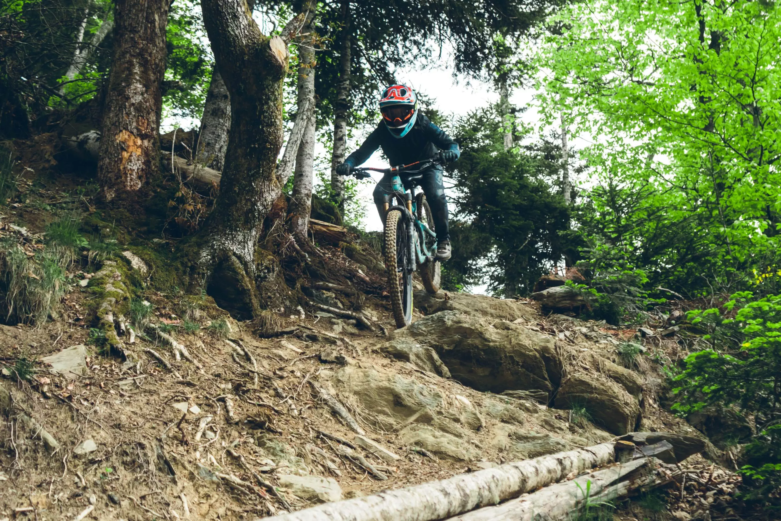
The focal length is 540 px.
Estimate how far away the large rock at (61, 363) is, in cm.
380.7
